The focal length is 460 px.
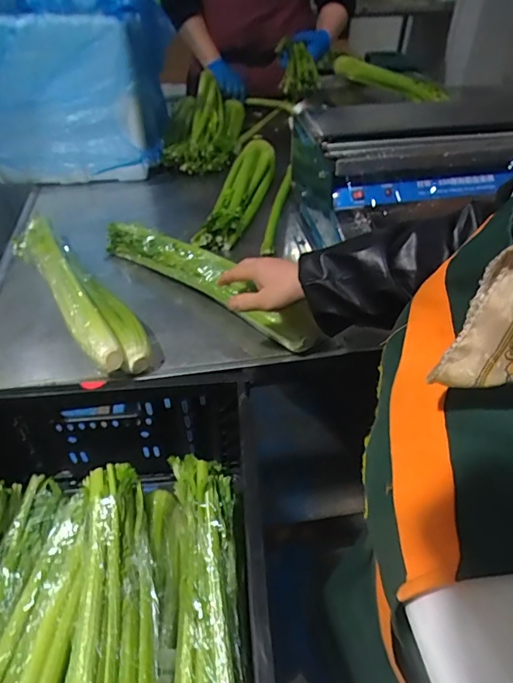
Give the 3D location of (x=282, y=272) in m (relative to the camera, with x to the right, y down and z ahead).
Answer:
(0.031, -0.084, 0.559)

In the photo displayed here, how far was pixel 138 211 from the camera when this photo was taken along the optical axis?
1.009 metres

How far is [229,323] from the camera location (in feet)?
2.304

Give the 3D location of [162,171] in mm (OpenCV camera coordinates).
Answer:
(-222, -401, 1093)

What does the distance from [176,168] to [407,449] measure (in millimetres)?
994

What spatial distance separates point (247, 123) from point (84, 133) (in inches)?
20.43

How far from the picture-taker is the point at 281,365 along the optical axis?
65.2 centimetres

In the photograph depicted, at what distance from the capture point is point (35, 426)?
1.993ft

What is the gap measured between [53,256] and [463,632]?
2.330ft

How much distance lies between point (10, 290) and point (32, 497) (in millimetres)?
364

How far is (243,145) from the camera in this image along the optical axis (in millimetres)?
1159

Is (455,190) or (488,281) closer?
(488,281)

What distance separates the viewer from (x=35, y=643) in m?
0.446

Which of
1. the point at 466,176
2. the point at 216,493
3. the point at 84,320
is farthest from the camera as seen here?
the point at 466,176

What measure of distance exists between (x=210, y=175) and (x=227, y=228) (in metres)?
0.315

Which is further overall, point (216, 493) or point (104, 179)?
point (104, 179)

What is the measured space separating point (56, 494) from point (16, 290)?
37.2cm

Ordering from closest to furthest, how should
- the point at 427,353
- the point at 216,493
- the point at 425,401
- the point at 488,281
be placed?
1. the point at 488,281
2. the point at 425,401
3. the point at 427,353
4. the point at 216,493

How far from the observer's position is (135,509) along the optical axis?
521mm

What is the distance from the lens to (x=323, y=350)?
0.654 metres

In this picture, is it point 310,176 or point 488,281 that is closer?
point 488,281

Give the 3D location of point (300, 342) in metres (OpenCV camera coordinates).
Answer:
(0.059, 0.002, 0.623)

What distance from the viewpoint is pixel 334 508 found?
4.299ft
